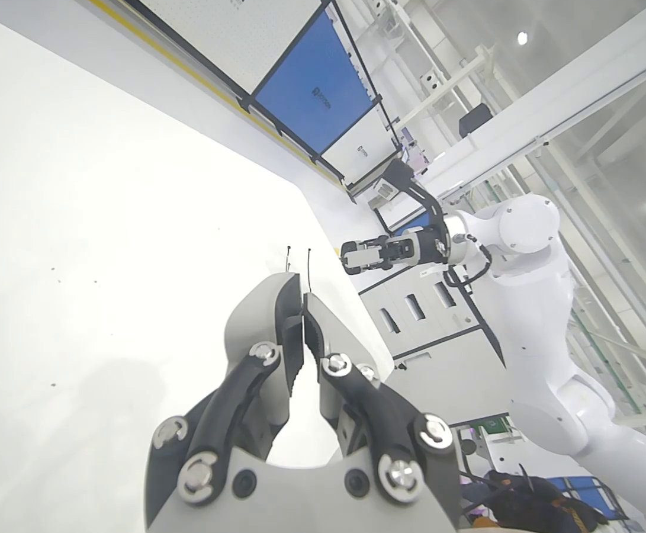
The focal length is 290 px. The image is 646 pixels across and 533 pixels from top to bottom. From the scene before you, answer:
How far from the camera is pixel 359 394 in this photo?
0.080 m

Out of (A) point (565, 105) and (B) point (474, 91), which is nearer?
(A) point (565, 105)

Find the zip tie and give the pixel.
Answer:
[308,271]

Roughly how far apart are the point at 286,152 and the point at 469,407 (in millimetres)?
2732

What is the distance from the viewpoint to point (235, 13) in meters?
1.762

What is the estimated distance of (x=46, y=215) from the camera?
0.699ft

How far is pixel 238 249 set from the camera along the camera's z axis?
427 millimetres

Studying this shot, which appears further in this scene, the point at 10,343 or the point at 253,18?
the point at 253,18

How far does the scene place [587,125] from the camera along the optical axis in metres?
3.316

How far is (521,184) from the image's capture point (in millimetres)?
4243

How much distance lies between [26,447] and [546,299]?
0.534 meters

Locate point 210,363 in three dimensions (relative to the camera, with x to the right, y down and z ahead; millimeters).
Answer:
(-119, 103, 270)

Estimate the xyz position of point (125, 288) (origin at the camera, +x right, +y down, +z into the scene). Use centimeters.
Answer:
(-18.7, 2.0, 23.8)

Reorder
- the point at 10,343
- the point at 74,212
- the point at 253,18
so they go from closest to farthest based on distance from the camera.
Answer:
the point at 10,343 → the point at 74,212 → the point at 253,18

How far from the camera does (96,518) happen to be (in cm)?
13.7

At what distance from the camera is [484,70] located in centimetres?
395.0

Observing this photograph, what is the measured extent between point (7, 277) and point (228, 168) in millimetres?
410

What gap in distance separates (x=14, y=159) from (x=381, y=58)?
196.08 inches
